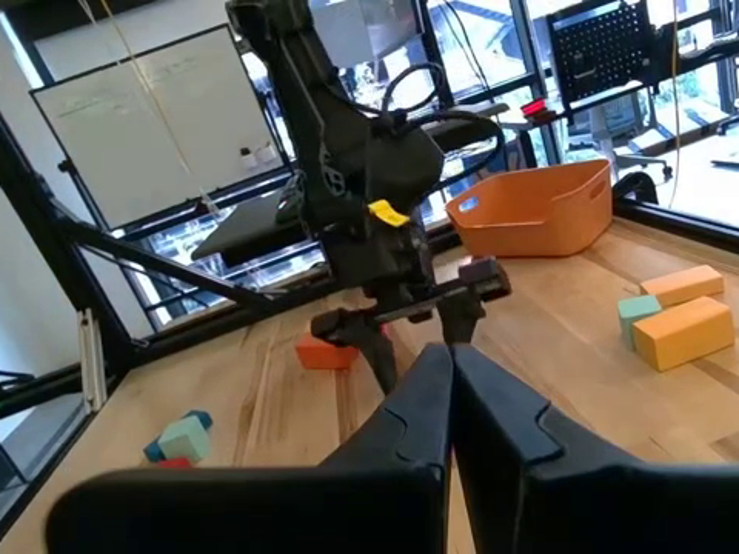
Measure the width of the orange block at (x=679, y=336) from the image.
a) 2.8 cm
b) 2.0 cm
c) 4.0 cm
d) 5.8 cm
c)
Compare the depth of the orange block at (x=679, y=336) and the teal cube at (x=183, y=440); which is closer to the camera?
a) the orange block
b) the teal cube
a)
